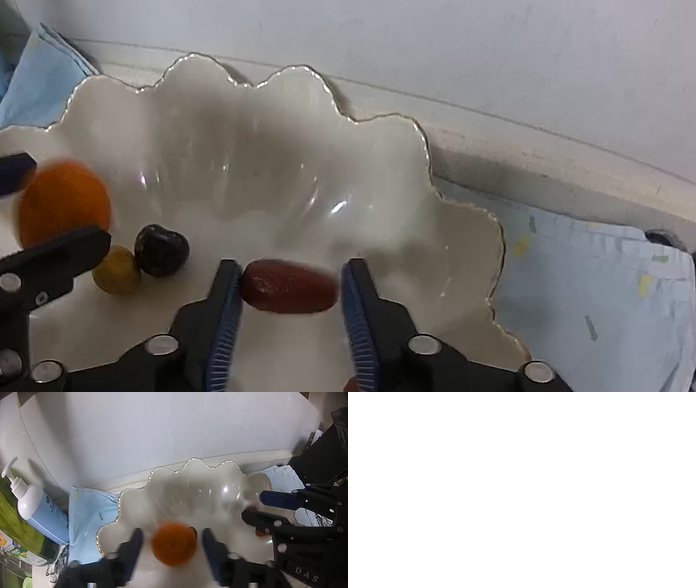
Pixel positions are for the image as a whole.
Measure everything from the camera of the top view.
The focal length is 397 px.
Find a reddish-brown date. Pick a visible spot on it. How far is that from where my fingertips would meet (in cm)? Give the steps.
Where the fingertips would meet: pixel (294, 272), depth ≈ 12.9 cm
Reddish-brown date: pixel (290, 285), depth ≈ 11.3 cm
Ahead = object depth − fingertip depth = 11.3 − 12.9 = -1.6 cm
Right of the fingertips ≈ -0.2 cm
Down from the fingertips ≈ 0.0 cm
Distance = √(ahead² + right² + down²) = √((-1.6)² + (-0.2)² + 0.0²) = 1.6 cm
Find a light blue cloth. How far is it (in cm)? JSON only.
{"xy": [601, 287], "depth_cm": 17.5}
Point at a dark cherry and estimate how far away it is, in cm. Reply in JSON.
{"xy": [161, 250], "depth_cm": 18.7}
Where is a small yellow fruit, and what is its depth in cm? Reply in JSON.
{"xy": [116, 269], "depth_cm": 18.1}
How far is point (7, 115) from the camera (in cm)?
25.6
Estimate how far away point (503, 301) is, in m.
0.185
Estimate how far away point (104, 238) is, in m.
0.129
